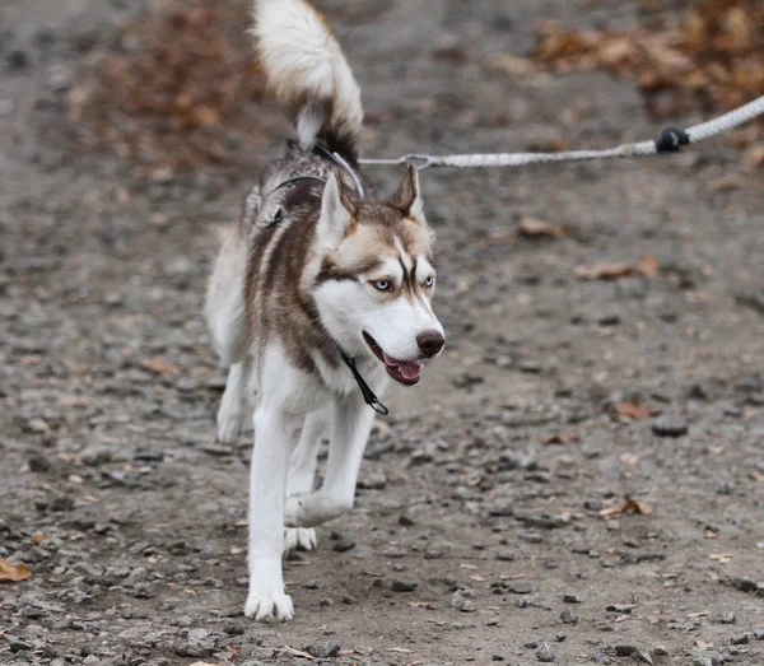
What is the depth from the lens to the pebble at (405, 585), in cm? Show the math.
Edges: (391, 585), (416, 588)
Real size parallel to the image plane ≈ 10.0 cm
Size in the image = √((416 − 391)² + (588 − 585)²) = 25 px
Focal length ≈ 2600 px
Depth = focal length × real size / size in the image = 2600 × 10.0 / 25 = 1040.0 cm
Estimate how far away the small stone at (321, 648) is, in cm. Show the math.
Edges: (305, 649), (340, 647)
Real size parallel to the image plane ≈ 11.7 cm
Size in the image = √((340 − 305)² + (649 − 647)²) = 35 px
Depth = focal length × real size / size in the image = 2600 × 11.7 / 35 = 869.1 cm
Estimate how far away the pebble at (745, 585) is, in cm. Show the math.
Edges: (727, 581), (759, 587)
Real size parallel to the image plane ≈ 12.2 cm
Size in the image = √((759 − 727)² + (587 − 581)²) = 33 px
Depth = focal length × real size / size in the image = 2600 × 12.2 / 33 = 961.2 cm
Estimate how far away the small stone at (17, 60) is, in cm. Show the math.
Edges: (6, 59), (28, 59)
Real size parallel to the image plane ≈ 23.7 cm
Size in the image = 28 − 6 = 22 px
Depth = focal length × real size / size in the image = 2600 × 23.7 / 22 = 2800.9 cm
